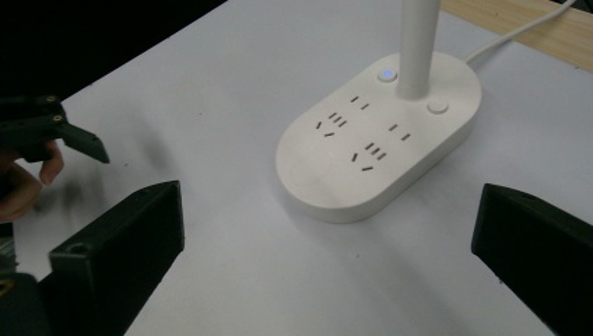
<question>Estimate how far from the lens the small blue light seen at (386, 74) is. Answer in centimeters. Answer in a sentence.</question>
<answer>The range from the camera to the small blue light seen at (386, 74) is 25.7 cm.</answer>
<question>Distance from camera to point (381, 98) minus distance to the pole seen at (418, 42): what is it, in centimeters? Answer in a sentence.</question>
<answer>The depth gap between the pole seen at (418, 42) and the farther point (381, 98) is 5.1 cm.</answer>
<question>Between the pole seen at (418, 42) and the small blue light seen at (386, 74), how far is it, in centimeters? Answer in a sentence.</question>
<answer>The distance from the small blue light seen at (386, 74) to the pole seen at (418, 42) is 6.1 cm.</answer>
